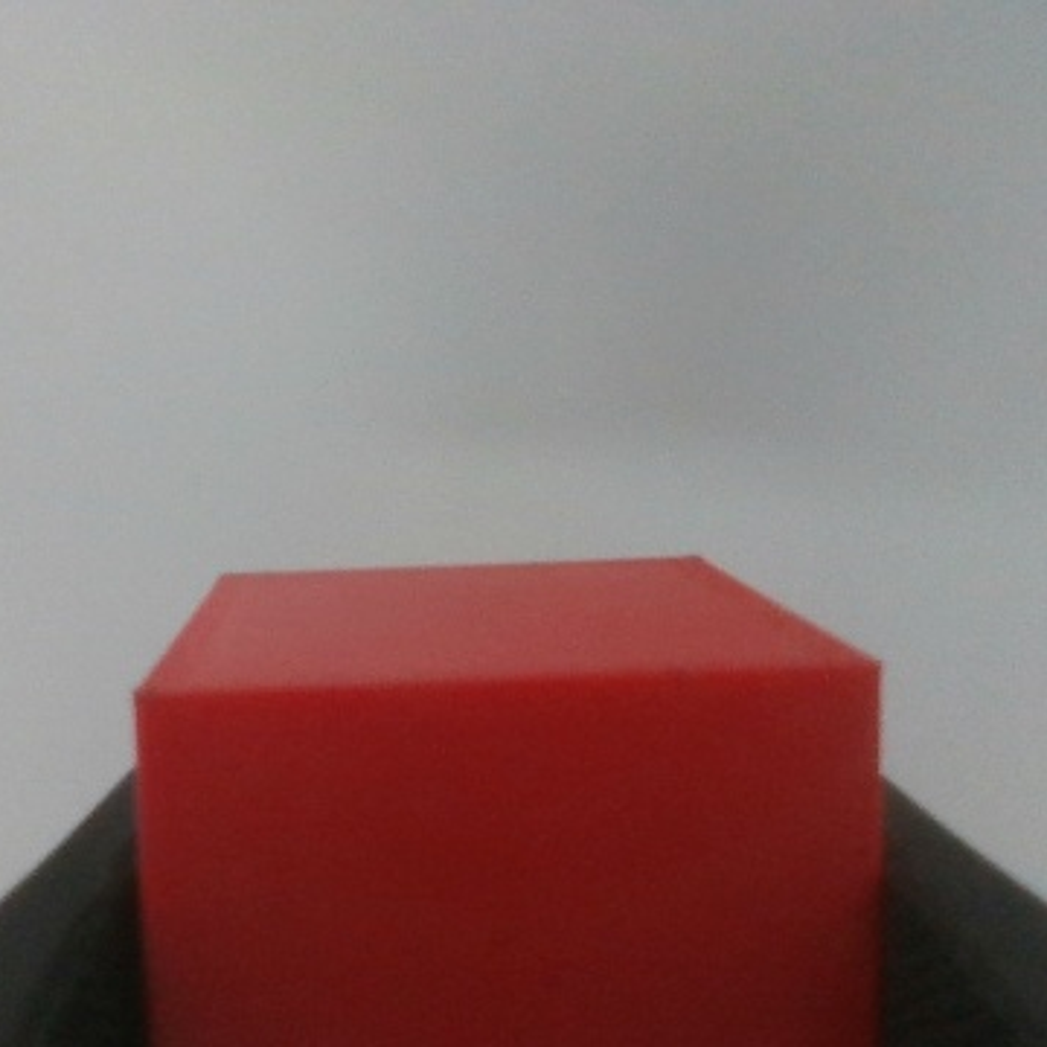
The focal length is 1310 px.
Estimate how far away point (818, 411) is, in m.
0.220
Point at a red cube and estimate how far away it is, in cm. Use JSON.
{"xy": [513, 801], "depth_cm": 10.1}
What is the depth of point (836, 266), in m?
0.218
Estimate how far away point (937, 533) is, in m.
0.224
